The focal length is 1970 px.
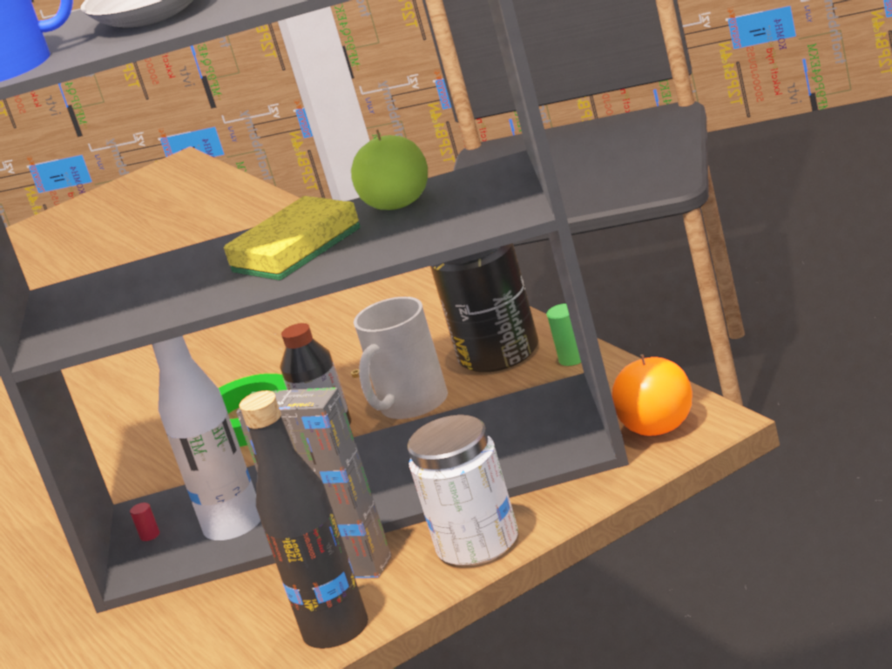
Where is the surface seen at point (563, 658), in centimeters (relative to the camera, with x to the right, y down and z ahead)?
(17.0, 46.9, 285.6)

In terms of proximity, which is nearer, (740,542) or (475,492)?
(475,492)

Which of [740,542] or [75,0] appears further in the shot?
[75,0]

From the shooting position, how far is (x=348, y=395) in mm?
2103

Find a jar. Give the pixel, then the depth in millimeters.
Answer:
(462,490), 1706 millimeters

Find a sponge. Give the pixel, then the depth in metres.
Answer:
(292, 237), 1.766 metres

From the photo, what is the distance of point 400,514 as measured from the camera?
1837mm

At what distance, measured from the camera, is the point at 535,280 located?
4.017 meters

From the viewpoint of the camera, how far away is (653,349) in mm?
3623

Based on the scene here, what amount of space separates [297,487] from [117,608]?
30.6 cm

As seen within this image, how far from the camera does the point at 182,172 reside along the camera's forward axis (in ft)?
9.446

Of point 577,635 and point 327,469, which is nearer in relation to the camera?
point 327,469

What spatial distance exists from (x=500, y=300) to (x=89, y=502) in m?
0.464

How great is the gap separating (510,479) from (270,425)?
31.2cm

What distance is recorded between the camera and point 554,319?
2.010 meters

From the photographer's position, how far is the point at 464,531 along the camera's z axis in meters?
1.724

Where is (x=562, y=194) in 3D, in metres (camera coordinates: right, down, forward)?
(0.187, -0.225, 3.176)

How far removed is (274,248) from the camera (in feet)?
5.752

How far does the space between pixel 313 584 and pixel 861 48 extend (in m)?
3.006
